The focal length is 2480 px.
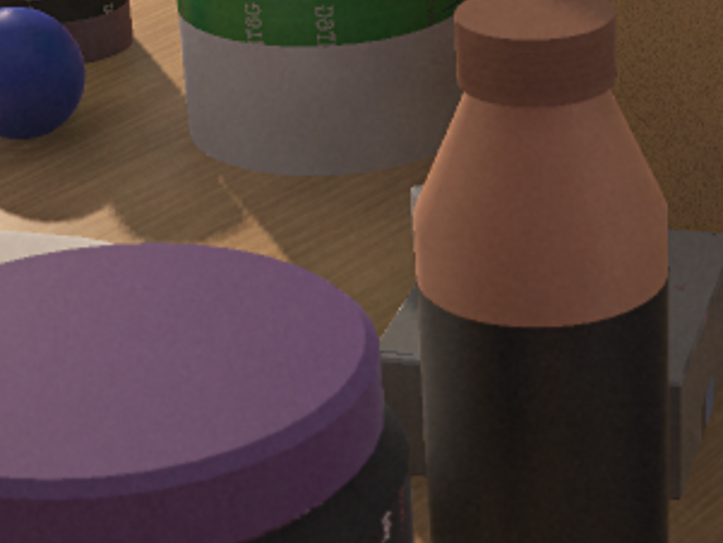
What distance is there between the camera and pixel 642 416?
47.8 cm

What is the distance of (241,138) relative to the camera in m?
0.739

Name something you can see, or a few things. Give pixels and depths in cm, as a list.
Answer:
- ball (18,73): 74.9 cm
- bottle (544,347): 46.3 cm

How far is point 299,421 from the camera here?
1.128ft

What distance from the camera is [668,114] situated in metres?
0.665
